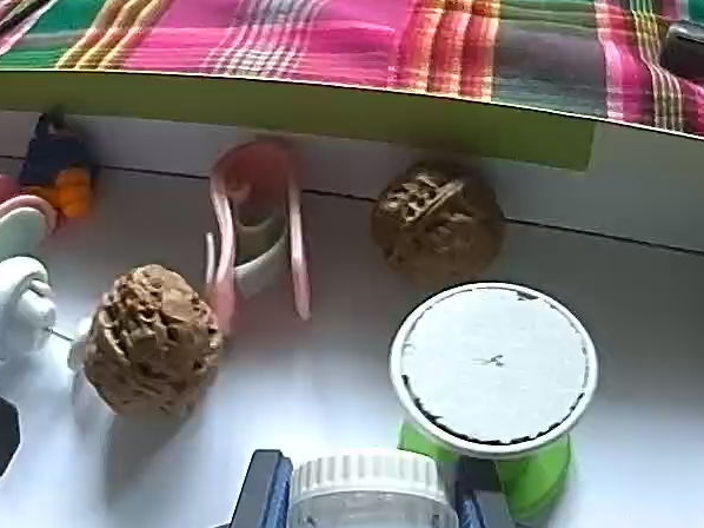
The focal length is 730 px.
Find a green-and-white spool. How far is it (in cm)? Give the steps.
Location: (492, 395)
Opposite edges: (399, 326), (572, 430)
Apparent span = sqrt((572 - 399)^2 + (430 - 326)^2) = 202 px
True span: about 3.3 cm
Depth = focal length * true span / apparent span = 730 * 3.3 / 202 = 11.9 cm
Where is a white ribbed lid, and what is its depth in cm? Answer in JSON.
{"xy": [369, 473], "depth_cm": 10.4}
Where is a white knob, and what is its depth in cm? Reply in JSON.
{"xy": [11, 309], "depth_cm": 14.4}
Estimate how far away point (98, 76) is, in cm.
17.5
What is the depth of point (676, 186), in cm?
15.3
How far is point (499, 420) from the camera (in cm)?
10.9
